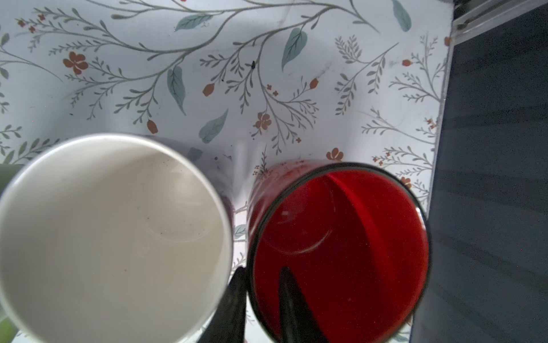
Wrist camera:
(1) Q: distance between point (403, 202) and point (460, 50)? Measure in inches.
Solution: 9.5 in
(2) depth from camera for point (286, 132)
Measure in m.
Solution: Roughly 0.163 m from the viewpoint.
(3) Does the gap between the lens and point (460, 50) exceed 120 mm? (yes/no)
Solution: yes
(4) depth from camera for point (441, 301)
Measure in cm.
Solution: The camera is 21.6 cm from point (441, 301).
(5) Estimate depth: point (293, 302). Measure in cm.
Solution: It's about 7.0 cm away.
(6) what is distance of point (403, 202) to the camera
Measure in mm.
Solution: I'd estimate 92 mm.
